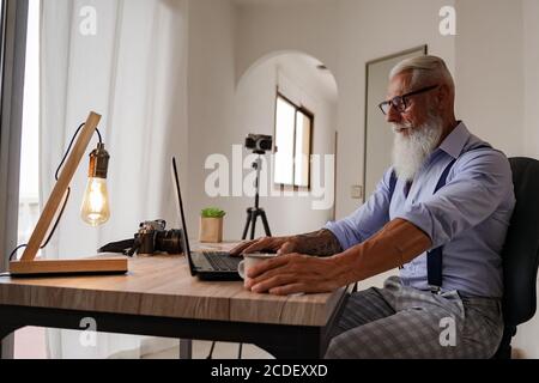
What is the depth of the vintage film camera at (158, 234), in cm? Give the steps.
Edge pixels: (133, 236), (182, 236)
True size ≈ 15.2 cm
Size in pixels = 182 - 133 = 49 px
Focal length ≈ 450 px
Distance from the camera = focal length · true size / size in pixels = 450 · 15.2 / 49 = 139.6 cm
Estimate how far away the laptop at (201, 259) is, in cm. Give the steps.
Edge pixels: (173, 176), (240, 279)
True size ≈ 27.5 cm
Size in pixels = √((240 - 173)² + (279 - 176)²) = 123 px
Distance from the camera = focal length · true size / size in pixels = 450 · 27.5 / 123 = 100.6 cm
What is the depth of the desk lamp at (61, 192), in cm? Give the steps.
Edge pixels: (91, 111), (90, 274)
True size ≈ 34.5 cm
Size in pixels = √((91 - 90)² + (274 - 111)²) = 163 px
Distance from the camera = focal length · true size / size in pixels = 450 · 34.5 / 163 = 95.2 cm
